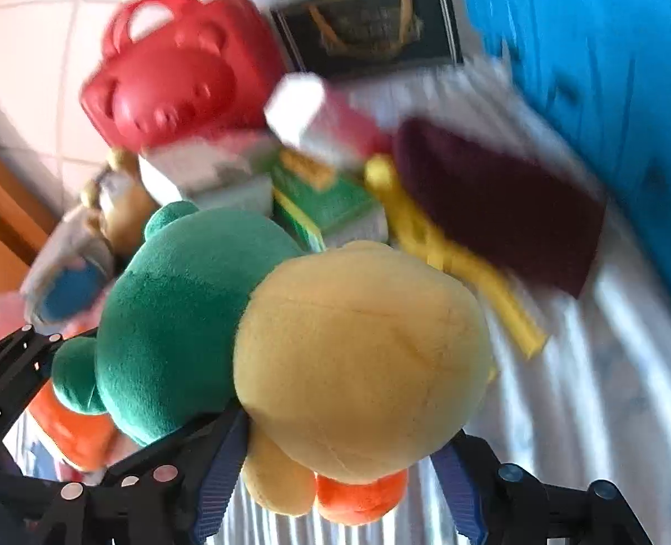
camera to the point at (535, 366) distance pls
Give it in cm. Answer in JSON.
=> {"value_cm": 17.5}
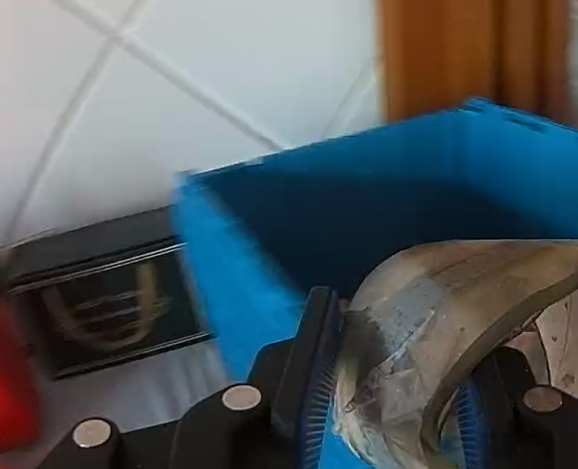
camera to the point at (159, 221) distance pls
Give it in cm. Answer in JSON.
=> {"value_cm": 67.8}
